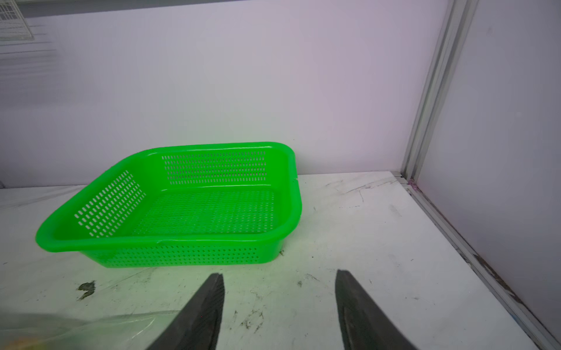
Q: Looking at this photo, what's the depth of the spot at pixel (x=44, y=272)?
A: around 32.7 cm
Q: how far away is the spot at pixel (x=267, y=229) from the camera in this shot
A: around 37.1 cm
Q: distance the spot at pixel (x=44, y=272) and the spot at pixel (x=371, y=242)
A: around 55.4 cm
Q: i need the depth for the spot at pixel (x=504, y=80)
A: around 29.7 cm
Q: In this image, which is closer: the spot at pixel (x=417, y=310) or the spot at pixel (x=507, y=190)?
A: the spot at pixel (x=417, y=310)
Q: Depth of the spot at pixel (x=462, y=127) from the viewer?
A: around 36.8 cm
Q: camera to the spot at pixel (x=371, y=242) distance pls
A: around 34.1 cm
